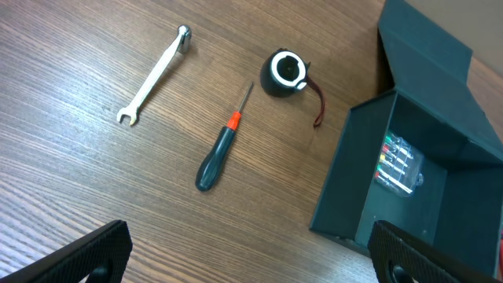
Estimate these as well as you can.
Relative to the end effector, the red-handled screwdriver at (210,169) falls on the left.
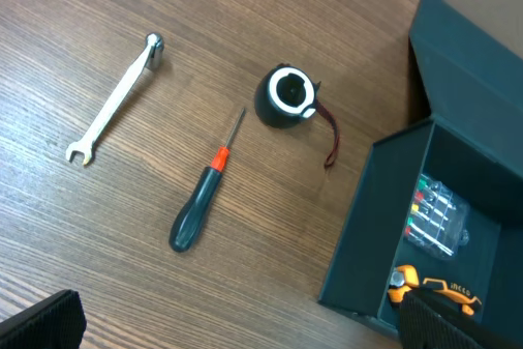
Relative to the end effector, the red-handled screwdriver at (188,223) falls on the left.
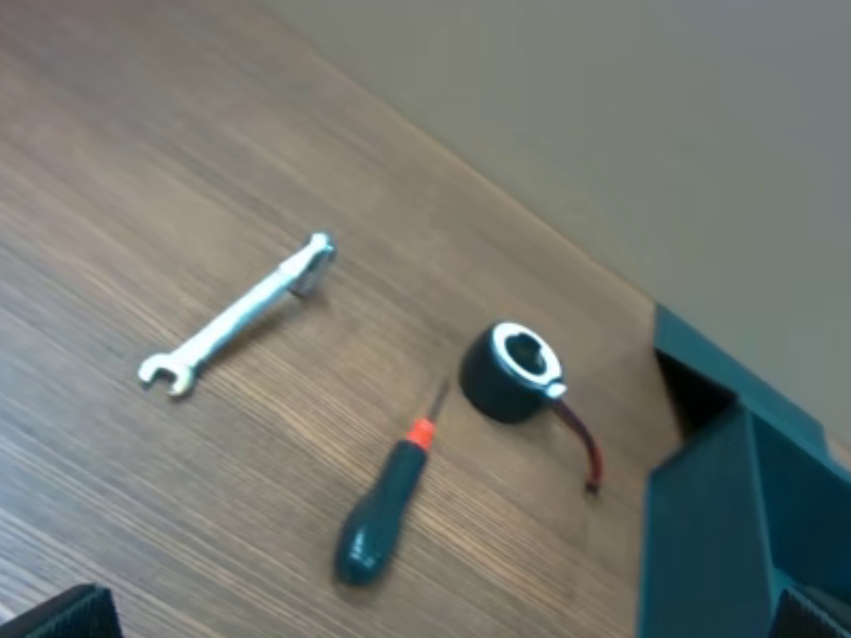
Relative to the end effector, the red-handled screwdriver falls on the left.
